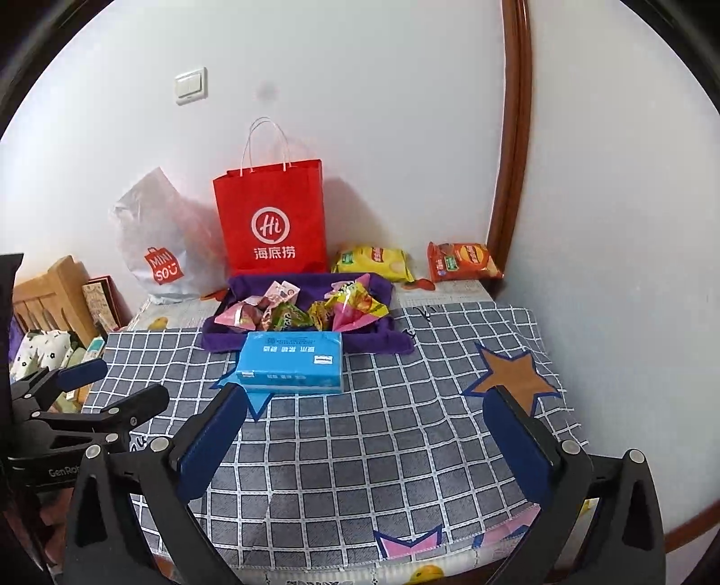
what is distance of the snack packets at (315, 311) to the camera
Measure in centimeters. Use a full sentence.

The z-distance from the camera to the snack packets at (315, 311) is 48.2 cm.

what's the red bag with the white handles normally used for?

carrying items

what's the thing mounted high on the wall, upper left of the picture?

It's a white light switch.

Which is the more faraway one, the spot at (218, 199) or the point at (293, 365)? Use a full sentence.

Of the spot at (218, 199) and the point at (293, 365), the camera is farther from the spot at (218, 199).

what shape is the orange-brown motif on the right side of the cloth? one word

star

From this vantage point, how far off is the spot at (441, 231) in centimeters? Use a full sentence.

The distance between the lens and the spot at (441, 231) is 70.9 cm.

